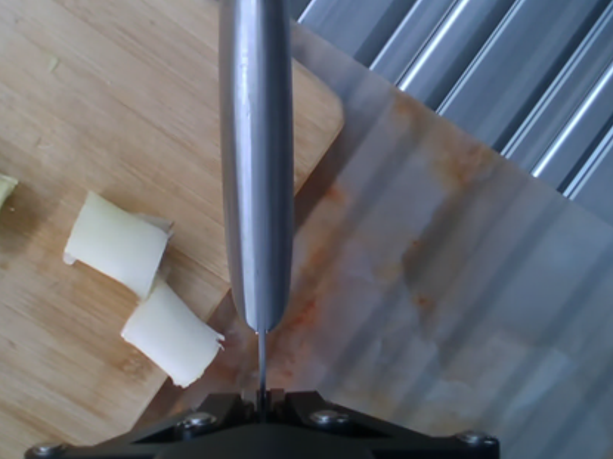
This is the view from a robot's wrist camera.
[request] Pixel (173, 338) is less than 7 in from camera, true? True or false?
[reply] False
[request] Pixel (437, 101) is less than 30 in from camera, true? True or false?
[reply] True
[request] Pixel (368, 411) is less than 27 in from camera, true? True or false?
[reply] True
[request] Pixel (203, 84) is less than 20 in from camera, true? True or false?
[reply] True
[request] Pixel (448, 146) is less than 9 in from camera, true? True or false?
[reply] False
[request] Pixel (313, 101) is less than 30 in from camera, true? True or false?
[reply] True
